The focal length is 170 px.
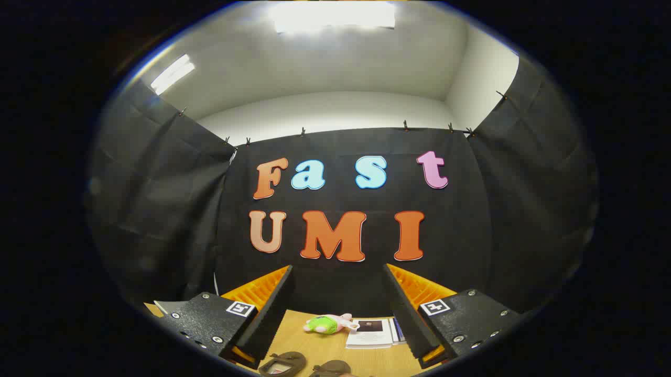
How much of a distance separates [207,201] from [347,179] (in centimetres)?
108.8

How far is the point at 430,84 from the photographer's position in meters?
1.620

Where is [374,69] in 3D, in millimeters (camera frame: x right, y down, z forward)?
(433, -1830, 1583)

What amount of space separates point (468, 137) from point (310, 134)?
1252 millimetres

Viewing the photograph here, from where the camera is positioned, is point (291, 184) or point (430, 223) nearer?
point (430, 223)

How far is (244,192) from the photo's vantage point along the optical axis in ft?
3.957

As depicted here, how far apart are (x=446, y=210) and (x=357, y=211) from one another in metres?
0.515

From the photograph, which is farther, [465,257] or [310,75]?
[310,75]

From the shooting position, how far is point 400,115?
5.605 ft

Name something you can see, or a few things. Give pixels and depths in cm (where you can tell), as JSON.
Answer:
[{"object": "wooden table", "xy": [293, 333]}, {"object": "small green-and-pink plush toy", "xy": [327, 323], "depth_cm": 46.6}]

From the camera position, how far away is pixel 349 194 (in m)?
1.006

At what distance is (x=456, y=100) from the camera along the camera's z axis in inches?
58.51

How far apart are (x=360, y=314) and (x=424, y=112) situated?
2342mm

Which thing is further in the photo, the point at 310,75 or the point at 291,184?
the point at 310,75

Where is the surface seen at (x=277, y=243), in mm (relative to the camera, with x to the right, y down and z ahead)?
(-390, 341, 981)

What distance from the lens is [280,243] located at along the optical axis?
3.200 feet

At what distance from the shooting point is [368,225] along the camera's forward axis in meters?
0.910

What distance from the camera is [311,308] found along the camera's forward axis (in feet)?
2.526
